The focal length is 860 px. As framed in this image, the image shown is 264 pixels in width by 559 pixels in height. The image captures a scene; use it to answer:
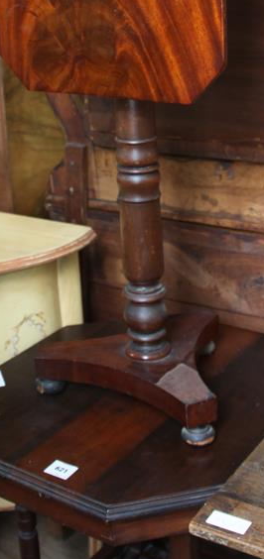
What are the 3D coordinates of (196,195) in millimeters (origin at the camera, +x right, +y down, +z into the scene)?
(121, -160, 1635)

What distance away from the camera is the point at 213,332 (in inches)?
58.2

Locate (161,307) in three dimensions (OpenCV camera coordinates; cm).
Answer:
(5, 4, 134)

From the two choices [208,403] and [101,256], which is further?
[101,256]

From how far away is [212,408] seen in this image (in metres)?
1.27

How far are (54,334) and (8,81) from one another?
21.4 inches

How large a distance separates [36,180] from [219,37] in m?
0.94

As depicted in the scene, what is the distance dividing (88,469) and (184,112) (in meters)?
0.68

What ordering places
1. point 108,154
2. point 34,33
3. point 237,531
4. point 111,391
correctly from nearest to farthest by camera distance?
point 237,531
point 34,33
point 111,391
point 108,154

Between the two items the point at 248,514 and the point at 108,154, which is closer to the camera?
the point at 248,514

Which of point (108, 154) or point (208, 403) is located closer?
point (208, 403)

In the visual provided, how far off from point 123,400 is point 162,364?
0.12 m

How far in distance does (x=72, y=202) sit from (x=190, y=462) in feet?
2.46

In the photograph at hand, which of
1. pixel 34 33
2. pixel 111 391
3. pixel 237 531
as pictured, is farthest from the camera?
pixel 111 391

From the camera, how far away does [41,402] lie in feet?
4.78

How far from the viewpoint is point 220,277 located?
1.66 m

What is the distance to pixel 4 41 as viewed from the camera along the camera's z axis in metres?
1.27

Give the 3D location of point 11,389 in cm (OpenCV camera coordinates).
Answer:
(-21, 19, 151)

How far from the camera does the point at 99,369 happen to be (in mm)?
1393

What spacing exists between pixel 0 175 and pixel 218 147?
542 mm

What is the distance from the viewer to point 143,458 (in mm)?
1273

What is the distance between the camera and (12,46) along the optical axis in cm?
126

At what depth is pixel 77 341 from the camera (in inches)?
58.3
